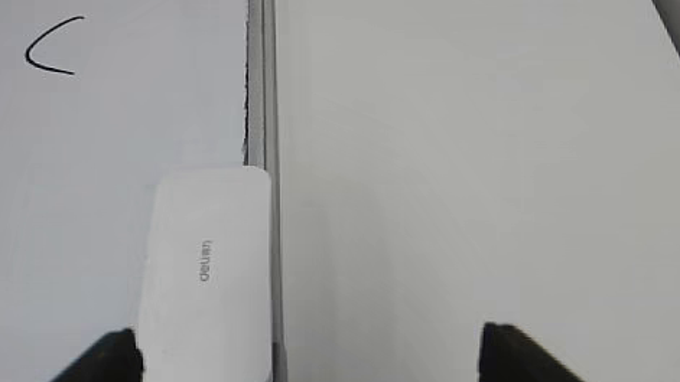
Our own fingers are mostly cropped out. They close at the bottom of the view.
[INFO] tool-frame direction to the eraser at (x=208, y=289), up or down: down
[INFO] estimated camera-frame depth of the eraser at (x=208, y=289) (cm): 34
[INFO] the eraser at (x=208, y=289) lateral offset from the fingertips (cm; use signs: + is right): -4
